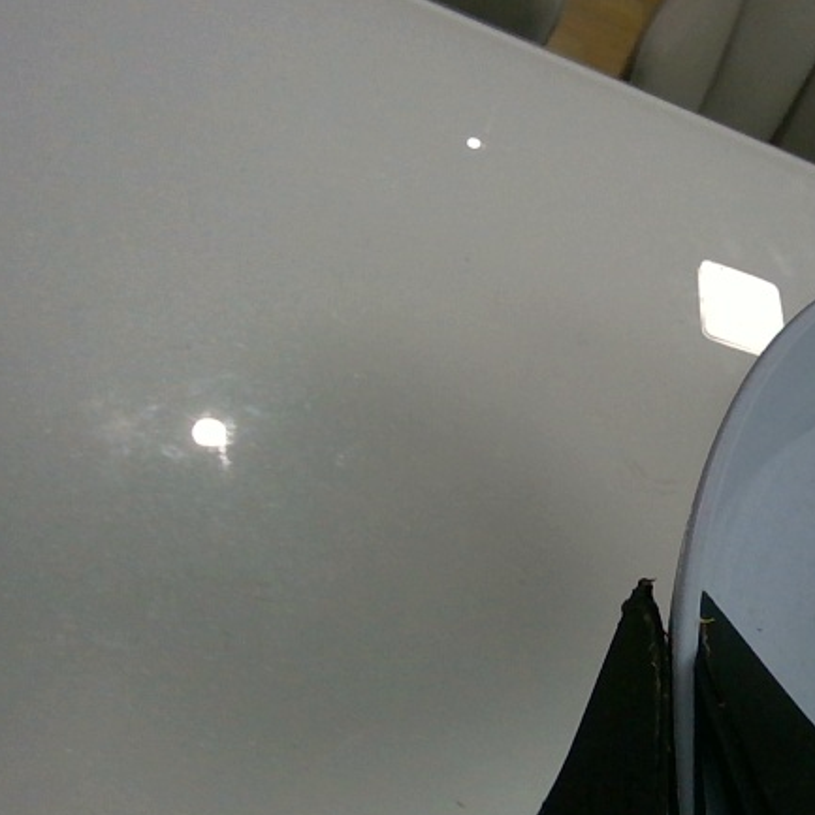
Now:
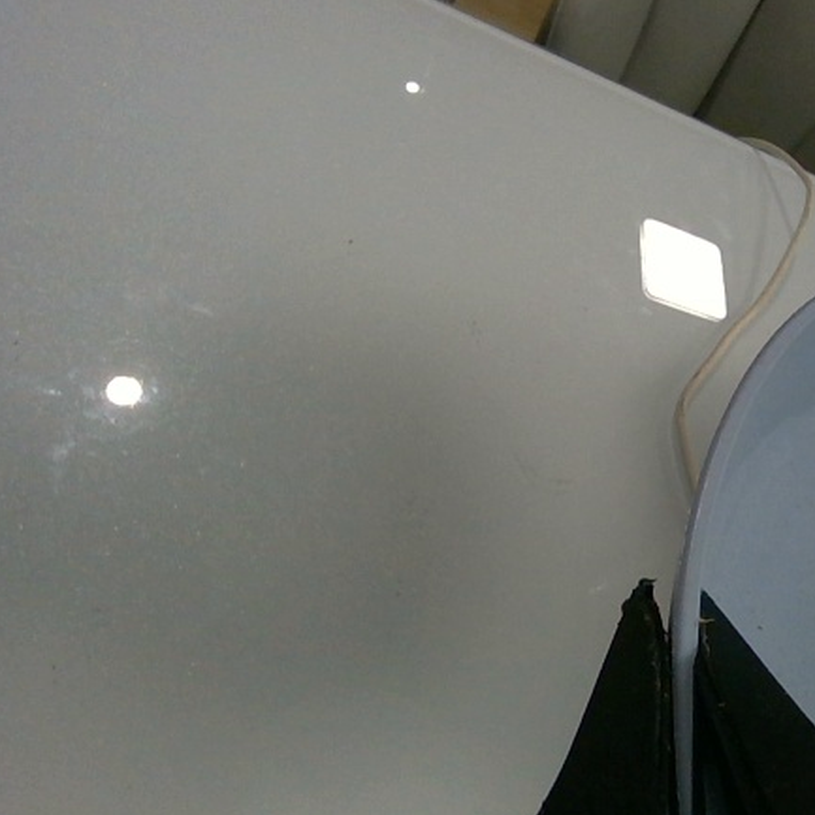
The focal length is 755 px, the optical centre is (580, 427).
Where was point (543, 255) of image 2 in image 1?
[639, 271]
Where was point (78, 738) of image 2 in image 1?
[244, 701]
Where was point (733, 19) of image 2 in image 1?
[806, 53]
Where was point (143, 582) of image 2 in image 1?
[296, 562]
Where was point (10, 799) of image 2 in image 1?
[191, 751]
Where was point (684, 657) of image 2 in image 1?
on the gripper
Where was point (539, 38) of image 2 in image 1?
[622, 75]
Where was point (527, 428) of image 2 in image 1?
[633, 431]
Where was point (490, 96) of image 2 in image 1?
[583, 127]
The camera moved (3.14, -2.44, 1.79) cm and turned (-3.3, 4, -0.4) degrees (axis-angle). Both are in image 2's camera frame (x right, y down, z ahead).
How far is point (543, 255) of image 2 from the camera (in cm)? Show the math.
In image 1: (639, 271)
Lens distortion: small
Without the rotation = (639, 271) rotated by (3.3, -4, 0.4) degrees = (588, 226)
Shift in x = 588 - 543 = 45 px
Pixels from centre = 588 - 580 = 8 px
Depth = (focal length * move right - pixels from centre * move ahead) / shift = (755 * 3.14 - 8 * 1.79) / 45 = (2370.7 - 14.32) / 45 = 2356.38 / 45 = 52.4 cm
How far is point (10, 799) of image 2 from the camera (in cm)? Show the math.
In image 1: (191, 751)
Lens distortion: small
Without the rotation = (191, 751) rotated by (3.3, -4, 0.4) degrees = (130, 709)
Shift in x = 130 - 10 = 120 px
Pixels from centre = 130 - 580 = -450 px
Depth = (focal length * move right - pixels from centre * move ahead) / shift = (755 * 3.14 - (-450) * 1.79) / 120 = (2370.7 - (-805.5)) / 120 = 3176.2 / 120 = 26.5 cm
